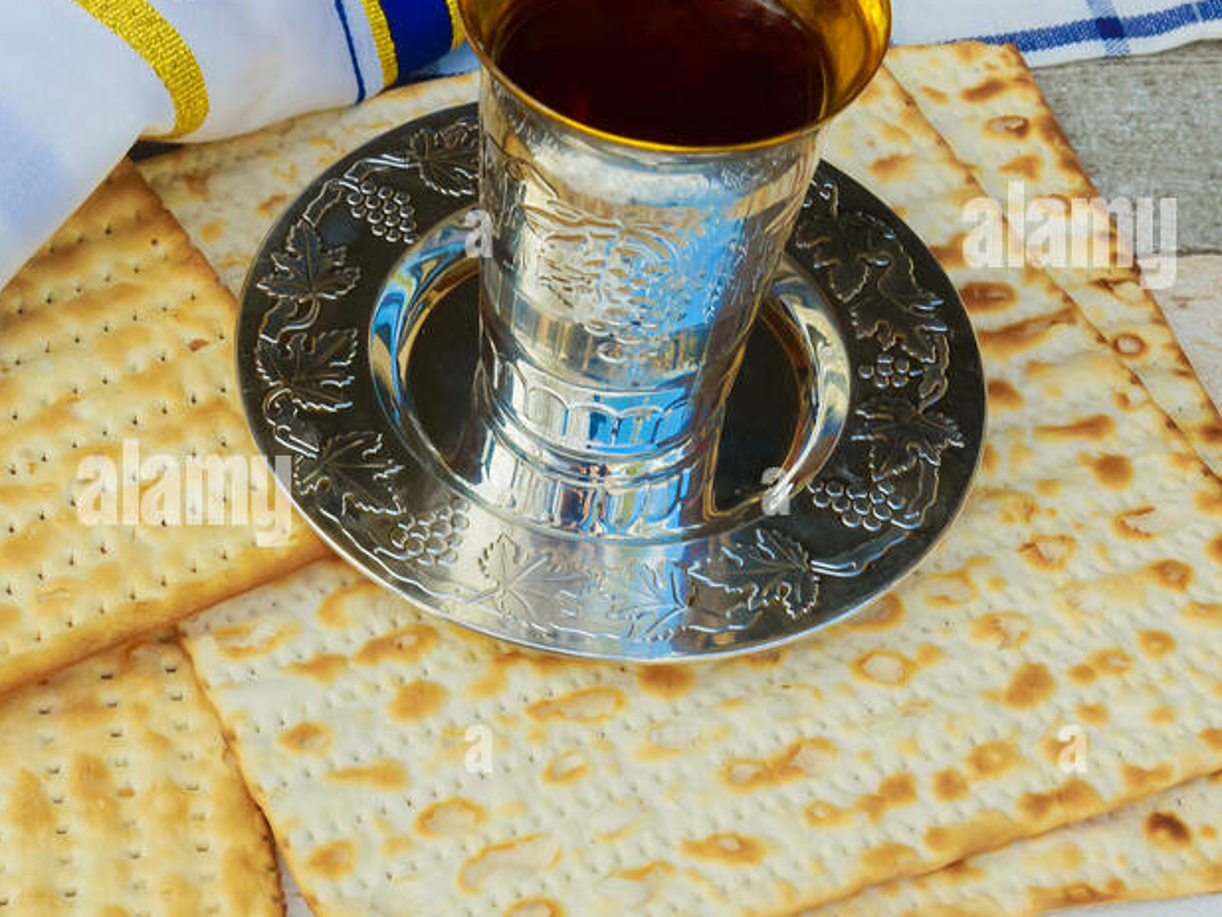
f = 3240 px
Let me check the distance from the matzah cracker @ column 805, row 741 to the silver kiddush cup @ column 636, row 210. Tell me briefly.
I'd say 93 millimetres.
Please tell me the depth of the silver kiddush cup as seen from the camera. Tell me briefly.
Somewhere near 493 millimetres.
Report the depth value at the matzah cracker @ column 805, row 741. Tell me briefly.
522 millimetres or so.
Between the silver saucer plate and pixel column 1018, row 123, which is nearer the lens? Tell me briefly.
The silver saucer plate, I think.
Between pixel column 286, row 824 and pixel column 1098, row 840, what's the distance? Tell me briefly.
I get 130 millimetres.
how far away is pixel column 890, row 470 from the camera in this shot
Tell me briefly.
The camera is 542 millimetres from pixel column 890, row 470.
